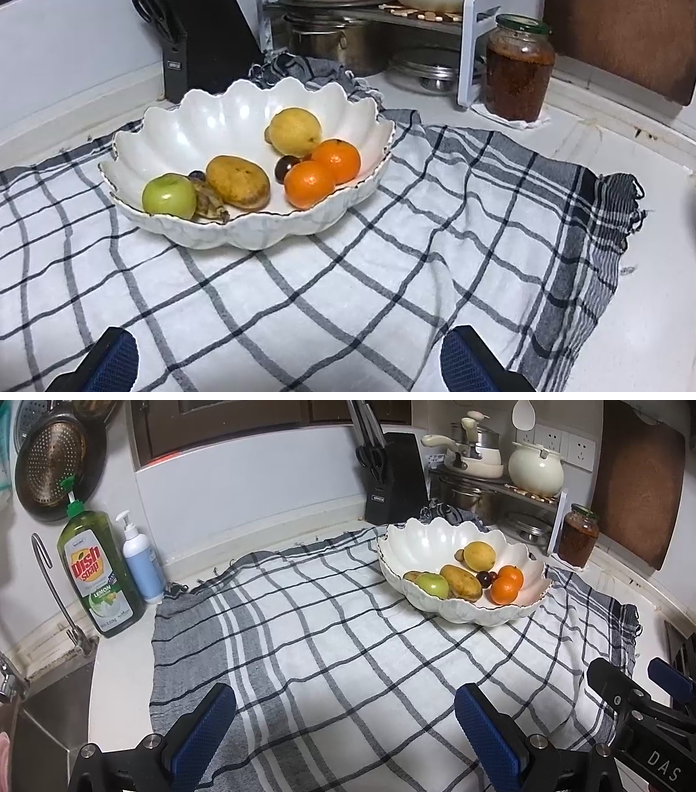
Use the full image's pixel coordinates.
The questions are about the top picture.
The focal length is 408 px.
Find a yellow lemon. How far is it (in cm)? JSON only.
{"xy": [294, 132], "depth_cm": 42.4}
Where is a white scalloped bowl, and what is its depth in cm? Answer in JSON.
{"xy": [218, 121], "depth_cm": 49.2}
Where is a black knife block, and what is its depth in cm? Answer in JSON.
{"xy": [204, 25], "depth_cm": 57.2}
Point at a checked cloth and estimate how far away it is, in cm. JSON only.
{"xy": [284, 323], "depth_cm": 29.1}
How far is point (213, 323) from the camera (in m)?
0.295
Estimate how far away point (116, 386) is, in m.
0.094
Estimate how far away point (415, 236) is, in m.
0.351
